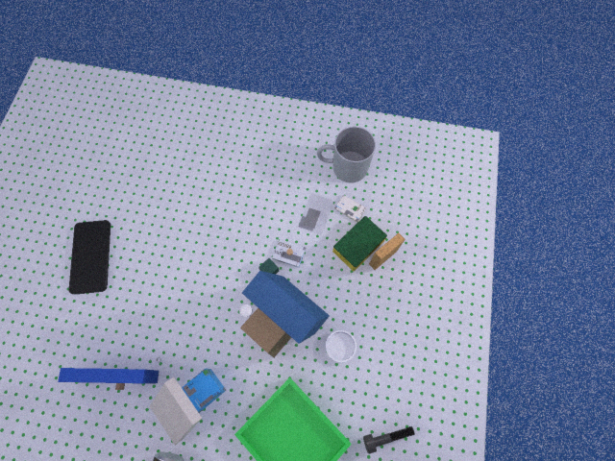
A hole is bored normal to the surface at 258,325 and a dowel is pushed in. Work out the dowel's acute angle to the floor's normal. Around 0°
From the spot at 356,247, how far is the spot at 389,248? Around 7.7 cm
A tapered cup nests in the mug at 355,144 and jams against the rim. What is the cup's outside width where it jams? Around 8.1 cm
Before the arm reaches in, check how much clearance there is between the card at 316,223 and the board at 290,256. Around 4.1 cm
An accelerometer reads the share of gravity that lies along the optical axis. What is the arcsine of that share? Around 70°
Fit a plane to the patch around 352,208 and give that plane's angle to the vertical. Around 90°
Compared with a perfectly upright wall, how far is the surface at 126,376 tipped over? Around 90°
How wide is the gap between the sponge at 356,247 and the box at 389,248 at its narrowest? Around 1.0 cm
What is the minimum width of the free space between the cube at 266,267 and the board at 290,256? Around 0.6 cm
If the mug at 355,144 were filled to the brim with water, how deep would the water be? Around 9.5 cm
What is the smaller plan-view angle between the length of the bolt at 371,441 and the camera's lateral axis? Around 15°
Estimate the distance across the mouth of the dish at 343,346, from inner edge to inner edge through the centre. Around 5.4 cm
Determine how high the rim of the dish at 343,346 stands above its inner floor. Around 1.2 cm
